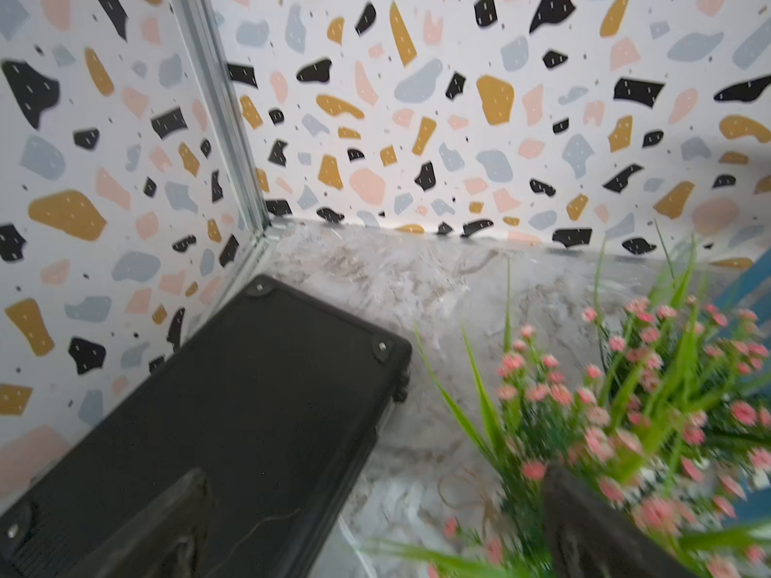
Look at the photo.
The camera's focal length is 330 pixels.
The horizontal offset in the image from the tool tip to the black case at (227, 424) is 12 cm to the left.
In the pointing direction, the distance still to close between the jaws and the black case at (227, 424) is 14 cm.
